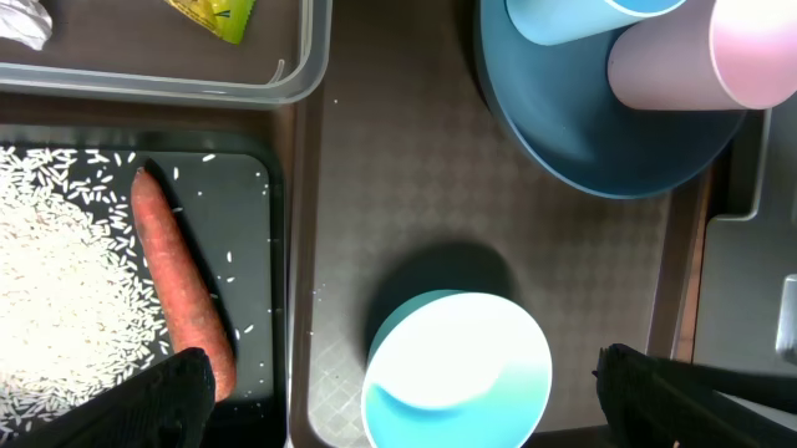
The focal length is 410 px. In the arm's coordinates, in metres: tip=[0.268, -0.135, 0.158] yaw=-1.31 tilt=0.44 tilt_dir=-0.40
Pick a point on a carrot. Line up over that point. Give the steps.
Carrot: at (192, 317)
Where the gripper would land: (327, 248)
Error right in the image ≈ -0.075 m
Error up in the image ≈ -0.032 m
Image right, in the arm's axes = (cos(yaw), sin(yaw)) = (cos(-1.31), sin(-1.31)) = (0.258, -0.966)
Image up, in the arm's axes = (-sin(yaw), cos(yaw)) = (0.966, 0.258)
Move = error right · image right + error up · image up = -0.075 · (0.258, -0.966) + (-0.032) · (0.966, 0.258) = (-0.050, 0.064) m
Goal = tip + move = (0.268, -0.135) + (-0.050, 0.064) = (0.218, -0.071) m
Length of the move = √((-0.050)² + 0.064²) = 0.081 m
Lined up already (within 0.02 m)? 0.081 ≥ 0.02, so no
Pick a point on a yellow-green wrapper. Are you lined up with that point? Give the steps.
Yellow-green wrapper: at (226, 26)
Where the gripper would land: (327, 248)
Error right in the image ≈ -0.054 m
Error up in the image ≈ 0.123 m
Image right, in the arm's axes = (cos(yaw), sin(yaw)) = (cos(-1.31), sin(-1.31)) = (0.258, -0.966)
Image up, in the arm's axes = (-sin(yaw), cos(yaw)) = (0.966, 0.258)
Move = error right · image right + error up · image up = -0.054 · (0.258, -0.966) + 0.123 · (0.966, 0.258) = (0.105, 0.084) m
Goal = tip + move = (0.268, -0.135) + (0.105, 0.084) = (0.373, -0.051) m
Length of the move = √(0.105² + 0.084²) = 0.134 m
Lined up (within 0.02 m)? 0.134 ≥ 0.02, so no
